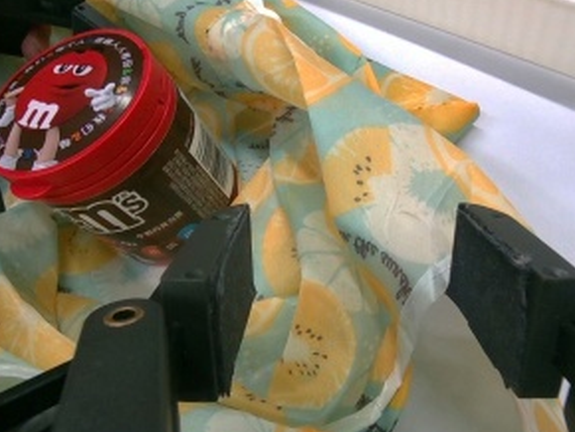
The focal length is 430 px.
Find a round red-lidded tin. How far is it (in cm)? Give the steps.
Pixel: (100, 149)
Edges: (50, 205), (175, 89)
Size in pixels = √((175 - 50)² + (205 - 89)²) = 171 px
True size ≈ 5.6 cm
Distance from the camera = focal length × true size / size in pixels = 430 × 5.6 / 171 = 14.1 cm
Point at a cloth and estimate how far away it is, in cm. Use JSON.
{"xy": [336, 131], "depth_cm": 11.8}
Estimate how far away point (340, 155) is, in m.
0.114
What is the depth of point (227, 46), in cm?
16.5
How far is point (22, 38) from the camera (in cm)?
19.5
